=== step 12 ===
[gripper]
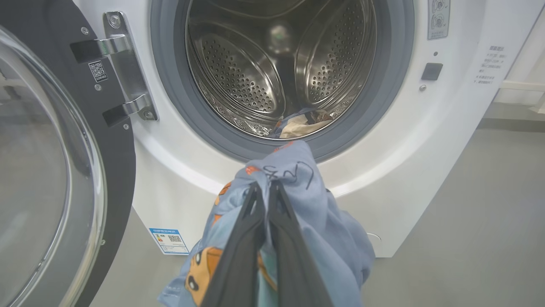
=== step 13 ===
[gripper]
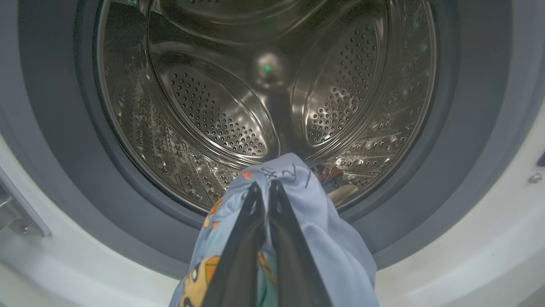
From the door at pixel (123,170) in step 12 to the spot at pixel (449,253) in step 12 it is 752 mm.
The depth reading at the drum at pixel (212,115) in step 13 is 474 mm.
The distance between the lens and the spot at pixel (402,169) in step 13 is 209 mm.
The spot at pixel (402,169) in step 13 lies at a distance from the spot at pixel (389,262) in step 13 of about 89 mm.
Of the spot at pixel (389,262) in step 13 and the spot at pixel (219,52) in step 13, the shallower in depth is the spot at pixel (389,262) in step 13.
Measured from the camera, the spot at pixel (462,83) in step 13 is 138 mm away.
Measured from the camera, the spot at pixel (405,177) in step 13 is 201 mm away.
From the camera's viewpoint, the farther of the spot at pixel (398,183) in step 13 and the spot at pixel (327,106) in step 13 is the spot at pixel (327,106) in step 13.
